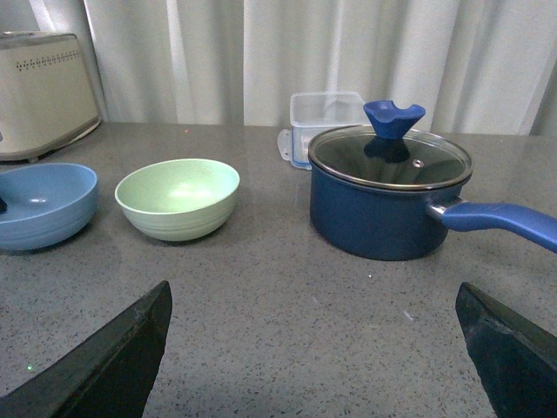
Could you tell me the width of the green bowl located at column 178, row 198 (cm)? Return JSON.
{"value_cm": 12.0}
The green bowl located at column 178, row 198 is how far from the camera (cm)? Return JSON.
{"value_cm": 42.7}
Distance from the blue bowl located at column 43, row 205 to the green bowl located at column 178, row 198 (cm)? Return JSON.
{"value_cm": 16.6}
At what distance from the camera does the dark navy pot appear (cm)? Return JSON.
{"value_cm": 29.9}
